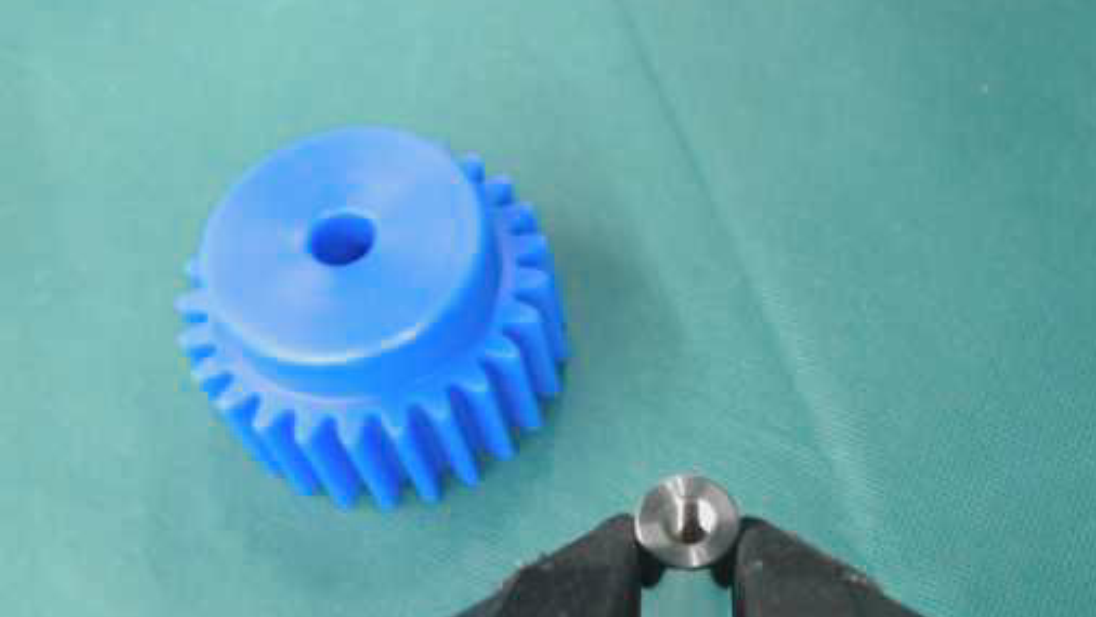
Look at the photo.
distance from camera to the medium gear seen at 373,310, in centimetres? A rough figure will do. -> 28 centimetres from the camera.
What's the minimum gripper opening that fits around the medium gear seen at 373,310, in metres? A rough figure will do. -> roughly 0.08 metres
